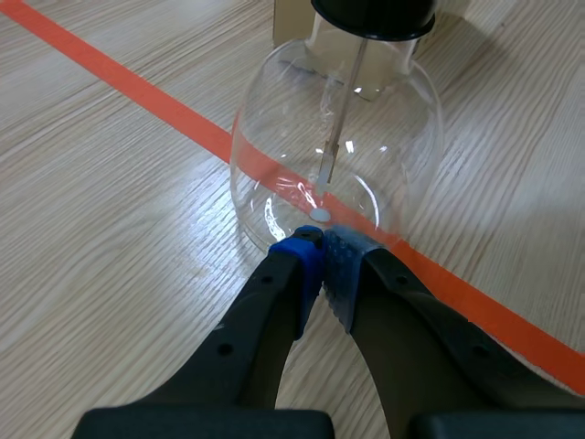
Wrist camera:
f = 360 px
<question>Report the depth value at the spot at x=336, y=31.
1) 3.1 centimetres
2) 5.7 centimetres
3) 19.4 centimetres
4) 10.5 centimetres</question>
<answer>4</answer>
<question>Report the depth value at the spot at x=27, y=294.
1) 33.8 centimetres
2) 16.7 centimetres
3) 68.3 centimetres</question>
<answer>2</answer>
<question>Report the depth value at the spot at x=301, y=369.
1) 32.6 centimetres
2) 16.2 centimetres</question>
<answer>2</answer>
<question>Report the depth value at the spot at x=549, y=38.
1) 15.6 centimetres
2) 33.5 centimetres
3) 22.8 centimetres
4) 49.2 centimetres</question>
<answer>2</answer>
